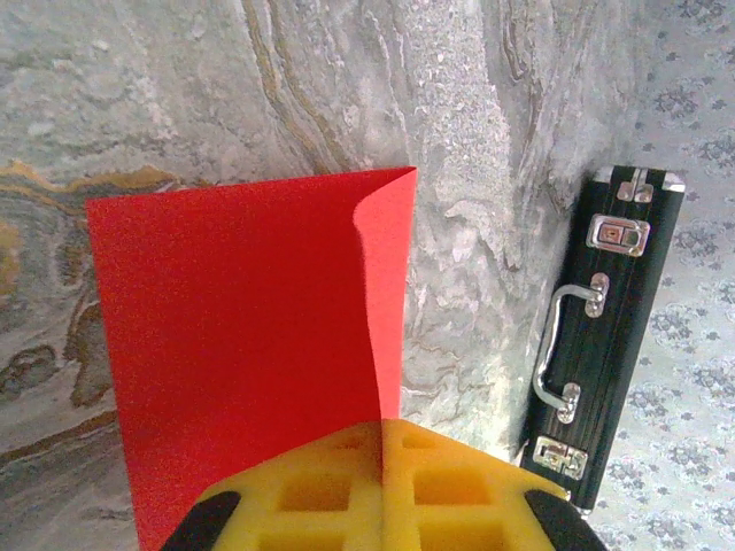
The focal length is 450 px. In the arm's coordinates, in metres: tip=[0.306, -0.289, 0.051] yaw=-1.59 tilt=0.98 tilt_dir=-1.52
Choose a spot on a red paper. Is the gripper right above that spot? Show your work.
Red paper: pixel (254, 297)
Spot straight below the gripper: (302, 408)
Gap right in the picture ~ -0.007 m
Gap up in the picture ~ 0.030 m
Picture right, in the arm's axes = (cos(yaw), sin(yaw)) = (cos(-1.59), sin(-1.59)) = (-0.019, -1.000)
Picture up, in the arm's axes = (-sin(yaw), cos(yaw)) = (1.000, -0.019)
Move = gap right * picture right + gap up * picture up = -0.007 * (-0.019, -1.000) + 0.030 * (1.000, -0.019) = (0.030, 0.006) m
New position = tip + move = (0.306, -0.289) + (0.030, 0.006) = (0.336, -0.283) m
Length of the move = sqrt(0.030**2 + 0.006**2) = 0.031 m
Lined up (within 0.02 m)? 0.031 >= 0.02, so no
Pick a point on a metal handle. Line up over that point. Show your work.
Metal handle: pixel (593, 293)
Spot straight below the gripper: (302, 408)
Gap right in the picture ~ 0.301 m
Gap up in the picture ~ -0.078 m, after correcting for the viewing angle (in raw pixels, the point is above the landing spot)
Picture right, in the arm's axes = (cos(yaw), sin(yaw)) = (cos(-1.59), sin(-1.59)) = (-0.019, -1.000)
Picture up, in the arm's axes = (-sin(yaw), cos(yaw)) = (1.000, -0.019)
Move = gap right * picture right + gap up * picture up = 0.301 * (-0.019, -1.000) + (-0.078) * (1.000, -0.019) = (-0.084, -0.300) m
New position = tip + move = (0.306, -0.289) + (-0.084, -0.300) = (0.222, -0.589) m
Length of the move = sqrt((-0.084)**2 + (-0.300)**2) = 0.312 m
Lined up already (within 0.02 m)? 0.312 >= 0.02, so no
